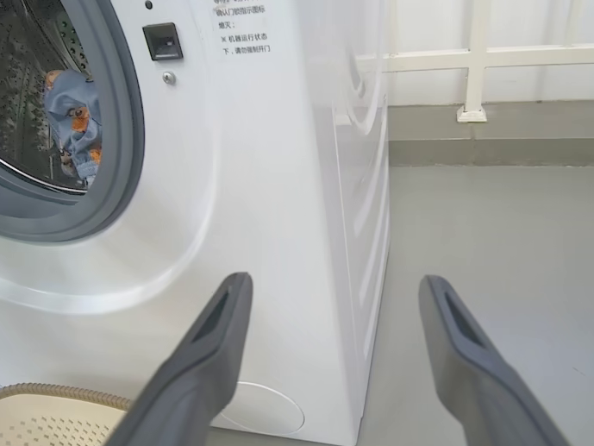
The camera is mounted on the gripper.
which nearer the surface at (63,428) vs the white railing seen at (592,53):
surface at (63,428)
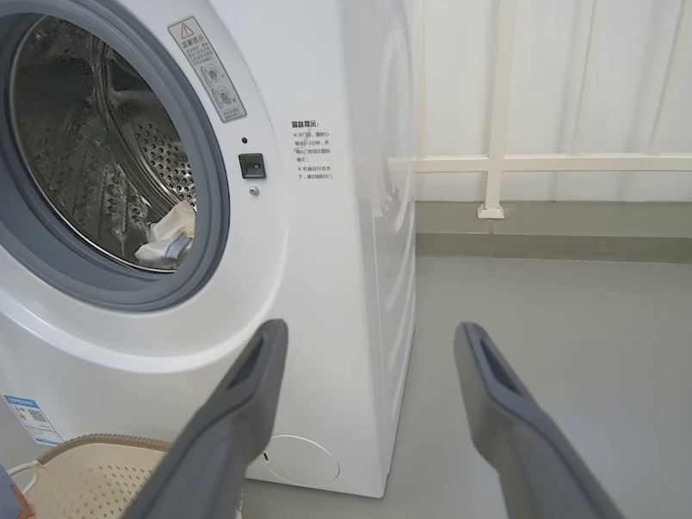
which nearer the surface at (599,134) vs the surface at (103,27):
surface at (103,27)
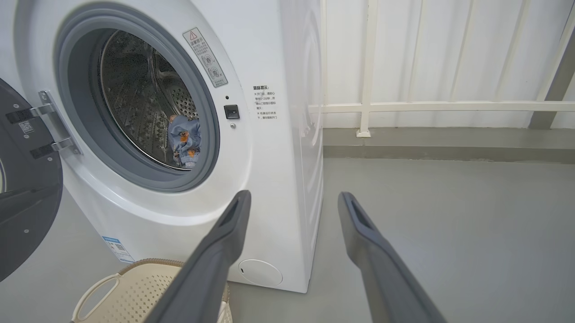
which nearer the surface at (196,30) vs the surface at (197,273):
surface at (197,273)
